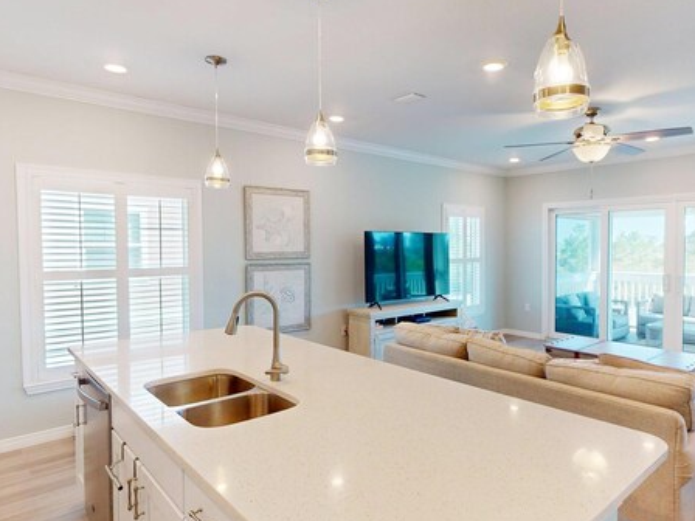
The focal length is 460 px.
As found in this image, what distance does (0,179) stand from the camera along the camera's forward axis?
11.9 feet

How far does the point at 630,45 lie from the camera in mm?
2610

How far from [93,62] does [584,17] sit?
121 inches

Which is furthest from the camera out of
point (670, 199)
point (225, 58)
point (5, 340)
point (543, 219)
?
point (543, 219)

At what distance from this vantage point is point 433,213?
6297mm

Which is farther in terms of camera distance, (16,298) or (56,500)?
(16,298)

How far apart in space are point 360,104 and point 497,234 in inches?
161

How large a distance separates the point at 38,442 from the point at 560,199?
21.5 feet

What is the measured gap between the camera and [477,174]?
689cm

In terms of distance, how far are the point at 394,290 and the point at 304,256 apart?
122 cm

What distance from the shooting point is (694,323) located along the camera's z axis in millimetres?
5272

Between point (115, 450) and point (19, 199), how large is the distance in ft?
8.14

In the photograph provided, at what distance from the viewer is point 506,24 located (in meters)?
2.44

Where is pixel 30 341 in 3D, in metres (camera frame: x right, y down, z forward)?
(-2.30, 0.60, 3.74)

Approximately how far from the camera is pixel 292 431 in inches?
57.5

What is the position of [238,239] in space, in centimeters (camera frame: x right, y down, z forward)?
(-103, -20, 466)

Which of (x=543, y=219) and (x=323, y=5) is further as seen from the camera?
(x=543, y=219)

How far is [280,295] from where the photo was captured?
493 cm

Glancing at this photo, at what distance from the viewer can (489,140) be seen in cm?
514

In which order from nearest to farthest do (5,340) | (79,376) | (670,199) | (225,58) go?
(79,376) < (225,58) < (5,340) < (670,199)

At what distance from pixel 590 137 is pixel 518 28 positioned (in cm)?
152

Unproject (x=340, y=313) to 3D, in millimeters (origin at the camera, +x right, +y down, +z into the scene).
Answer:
(-54, 619, 5406)
